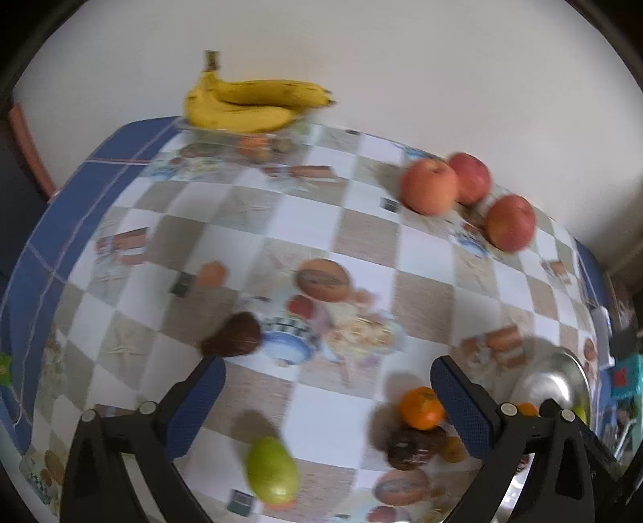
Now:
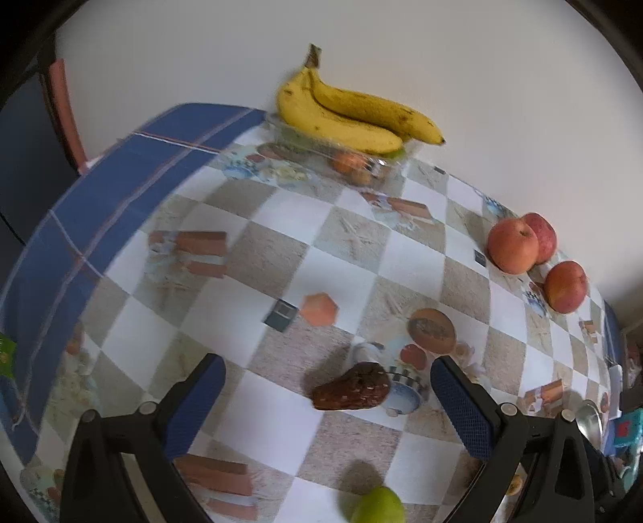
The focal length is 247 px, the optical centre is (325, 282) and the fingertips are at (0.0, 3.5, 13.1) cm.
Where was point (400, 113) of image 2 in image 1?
[284, 88]
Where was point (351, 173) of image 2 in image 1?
[251, 153]
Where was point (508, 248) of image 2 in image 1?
[418, 188]
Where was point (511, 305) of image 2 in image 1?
[431, 247]
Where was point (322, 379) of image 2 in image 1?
[211, 332]
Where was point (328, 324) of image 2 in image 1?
[218, 286]
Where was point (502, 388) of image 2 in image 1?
[424, 336]
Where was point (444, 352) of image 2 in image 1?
[338, 300]
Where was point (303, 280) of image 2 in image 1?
[200, 252]
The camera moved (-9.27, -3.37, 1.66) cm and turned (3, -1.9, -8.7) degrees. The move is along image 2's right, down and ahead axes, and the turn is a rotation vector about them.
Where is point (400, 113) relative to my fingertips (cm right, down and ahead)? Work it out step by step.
Match in image 1: (284, 88)
Lens distortion: too large to triangulate
Depth by eye ≈ 22.5 cm
Right of the camera ≈ 8.6 cm
Down from the camera ≈ -19.3 cm
From the fingertips = (right, down, depth) − fingertips = (8.6, -19.3, 22.5) − (0.0, 3.5, 13.1) = (8.6, -22.8, 9.4) cm
Between the fingers? no
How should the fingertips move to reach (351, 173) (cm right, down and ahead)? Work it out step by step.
Match in image 1: (251, 153)
Lens distortion: too large to triangulate
Depth by eye ≈ 27.2 cm
Right of the camera ≈ 3.0 cm
Down from the camera ≈ -13.0 cm
From the fingertips = (right, down, depth) − fingertips = (3.0, -13.0, 27.2) − (0.0, 3.5, 13.1) = (3.0, -16.5, 14.1) cm
Between the fingers? no
